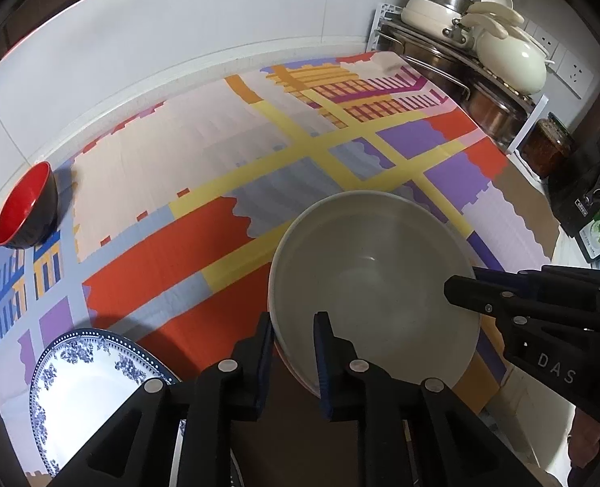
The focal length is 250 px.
> Which of these two is further from the camera: the surface at <202, 345>, the surface at <239, 170>? Tell me briefly.
The surface at <239, 170> lies farther out.
> What is the depth value of the surface at <294, 355>? (in inches) No need to be exact. Tell me briefly.
The camera is 4 inches from the surface at <294, 355>.
> Tell me the distance from the viewpoint to the surface at <322, 464>. (in inches) No need to be exact. Tell me briefly.
The depth is 5 inches.
> What is the distance between the surface at <294, 355> and the surface at <202, 345>, measured point to point? (in inches) No need to be exact. Tell me briefly.
About 4 inches apart.
> Give me the direct distance from the surface at <456, 273> to the surface at <170, 322>. (in inches) No need to be exact. Tell me briefly.
It's about 8 inches.
